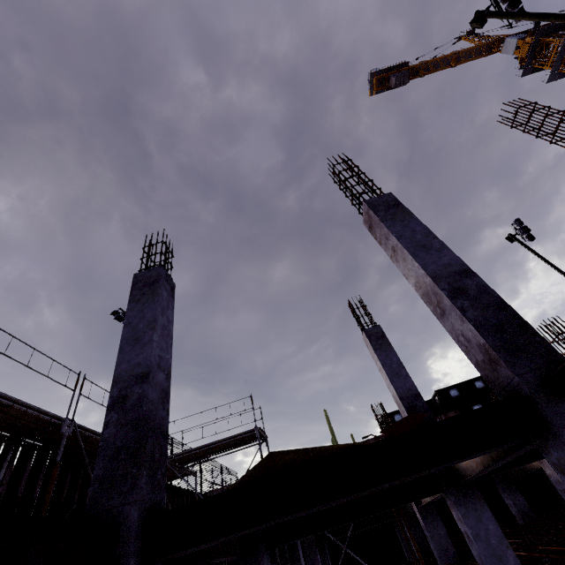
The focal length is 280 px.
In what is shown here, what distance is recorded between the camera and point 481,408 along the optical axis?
3121 millimetres

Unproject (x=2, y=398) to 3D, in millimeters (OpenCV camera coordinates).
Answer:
(-6077, 2517, 6125)

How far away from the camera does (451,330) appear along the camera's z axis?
4.14 metres

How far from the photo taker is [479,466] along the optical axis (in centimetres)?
517

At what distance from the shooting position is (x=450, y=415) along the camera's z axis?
87.0 ft

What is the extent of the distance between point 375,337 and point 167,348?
21.9 feet

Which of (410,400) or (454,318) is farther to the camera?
(410,400)

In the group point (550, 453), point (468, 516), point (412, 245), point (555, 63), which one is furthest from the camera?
point (555, 63)

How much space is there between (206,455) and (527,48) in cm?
6416

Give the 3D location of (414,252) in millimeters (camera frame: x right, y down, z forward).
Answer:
(2181, -503, 4668)

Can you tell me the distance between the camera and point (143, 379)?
13.5 feet

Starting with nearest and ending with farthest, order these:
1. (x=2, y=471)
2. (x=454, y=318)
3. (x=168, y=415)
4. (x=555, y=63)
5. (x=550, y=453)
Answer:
(x=550, y=453), (x=454, y=318), (x=168, y=415), (x=2, y=471), (x=555, y=63)

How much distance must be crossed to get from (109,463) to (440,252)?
17.9ft

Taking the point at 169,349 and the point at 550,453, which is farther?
the point at 169,349

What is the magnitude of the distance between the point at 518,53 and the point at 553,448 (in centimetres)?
6587

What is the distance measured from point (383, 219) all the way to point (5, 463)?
10777 millimetres

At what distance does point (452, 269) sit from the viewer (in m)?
4.28

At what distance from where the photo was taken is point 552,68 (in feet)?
128

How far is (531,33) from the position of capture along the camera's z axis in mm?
42125

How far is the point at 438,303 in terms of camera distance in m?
4.27

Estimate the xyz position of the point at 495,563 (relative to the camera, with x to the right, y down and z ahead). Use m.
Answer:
(4.18, 5.52, 5.54)

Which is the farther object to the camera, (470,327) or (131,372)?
(131,372)

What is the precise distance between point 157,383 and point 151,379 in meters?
0.17
